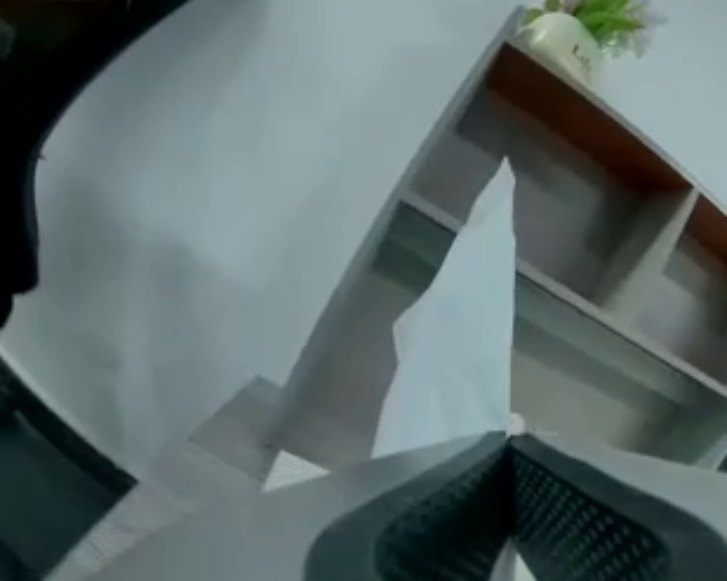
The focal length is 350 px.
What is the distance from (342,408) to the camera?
55.6 centimetres

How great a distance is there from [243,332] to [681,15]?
0.95 m

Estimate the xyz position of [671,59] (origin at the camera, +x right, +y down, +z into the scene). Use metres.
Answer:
(0.497, -0.417, 0.381)

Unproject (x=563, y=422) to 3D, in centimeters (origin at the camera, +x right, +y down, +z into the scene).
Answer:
(31.2, 22.9, 50.4)

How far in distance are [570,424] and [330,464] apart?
0.38m

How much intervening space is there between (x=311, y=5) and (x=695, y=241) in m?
0.75

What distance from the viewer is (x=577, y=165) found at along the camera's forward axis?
43.6cm

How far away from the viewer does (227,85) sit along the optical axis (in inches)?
20.66

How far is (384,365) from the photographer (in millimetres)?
535

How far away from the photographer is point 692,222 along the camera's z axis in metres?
0.37

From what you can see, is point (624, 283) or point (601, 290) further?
point (601, 290)

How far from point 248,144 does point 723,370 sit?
34.36 inches

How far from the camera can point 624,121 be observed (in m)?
0.30

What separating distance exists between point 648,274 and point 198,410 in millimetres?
702

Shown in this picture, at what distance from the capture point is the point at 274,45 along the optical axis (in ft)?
1.66

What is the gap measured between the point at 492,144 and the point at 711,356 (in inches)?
22.18

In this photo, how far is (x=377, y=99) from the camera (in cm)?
48.9

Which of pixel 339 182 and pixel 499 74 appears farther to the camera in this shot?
pixel 339 182

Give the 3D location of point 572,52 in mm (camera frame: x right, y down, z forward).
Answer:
(218, -281, 307)

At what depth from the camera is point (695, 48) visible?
365mm

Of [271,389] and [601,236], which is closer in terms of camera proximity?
[601,236]
